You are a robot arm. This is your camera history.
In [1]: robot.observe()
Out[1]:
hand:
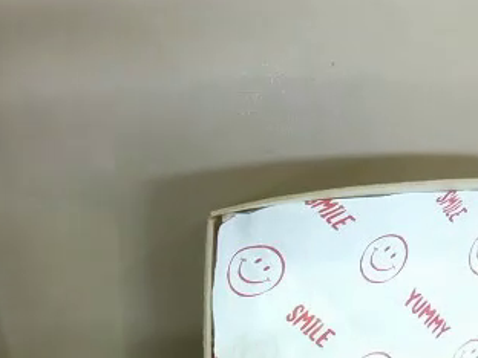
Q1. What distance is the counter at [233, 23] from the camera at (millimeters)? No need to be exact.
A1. 160 mm.

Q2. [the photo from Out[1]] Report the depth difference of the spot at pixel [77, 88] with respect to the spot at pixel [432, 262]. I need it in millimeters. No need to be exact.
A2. -32 mm.

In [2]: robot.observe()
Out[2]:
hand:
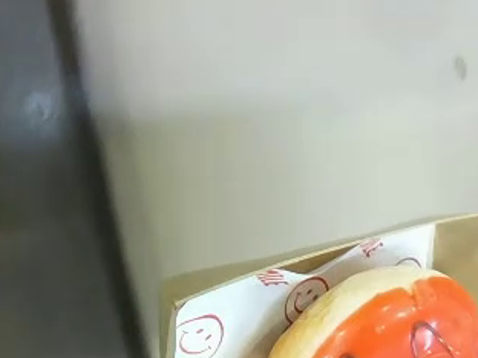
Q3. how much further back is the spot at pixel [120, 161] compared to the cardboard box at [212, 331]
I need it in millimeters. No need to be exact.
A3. 194 mm.

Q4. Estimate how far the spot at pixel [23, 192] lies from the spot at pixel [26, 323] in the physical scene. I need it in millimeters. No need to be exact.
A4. 94 mm.

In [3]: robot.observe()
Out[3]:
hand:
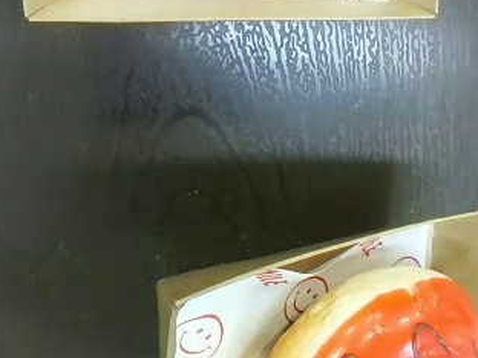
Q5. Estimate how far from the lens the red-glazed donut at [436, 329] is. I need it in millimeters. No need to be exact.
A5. 175 mm.

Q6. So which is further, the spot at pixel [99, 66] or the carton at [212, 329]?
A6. The spot at pixel [99, 66].

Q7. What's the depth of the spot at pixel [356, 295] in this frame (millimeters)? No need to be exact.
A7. 166 mm.

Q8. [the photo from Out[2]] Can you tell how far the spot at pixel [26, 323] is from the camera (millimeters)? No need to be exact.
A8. 351 mm.

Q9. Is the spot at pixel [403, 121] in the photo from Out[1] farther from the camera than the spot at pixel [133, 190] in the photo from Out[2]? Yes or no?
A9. No.

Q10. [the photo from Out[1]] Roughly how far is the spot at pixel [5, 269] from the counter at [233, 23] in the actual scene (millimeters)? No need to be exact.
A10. 101 mm.

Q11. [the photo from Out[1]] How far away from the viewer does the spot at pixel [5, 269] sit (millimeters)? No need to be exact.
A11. 158 mm.

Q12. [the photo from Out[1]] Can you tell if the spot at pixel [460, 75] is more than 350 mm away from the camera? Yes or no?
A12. No.

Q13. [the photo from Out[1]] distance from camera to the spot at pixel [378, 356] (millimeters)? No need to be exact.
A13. 192 mm.

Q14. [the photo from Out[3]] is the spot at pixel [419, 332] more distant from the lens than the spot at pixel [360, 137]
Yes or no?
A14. No.

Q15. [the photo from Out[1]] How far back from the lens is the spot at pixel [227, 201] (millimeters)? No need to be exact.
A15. 170 mm.

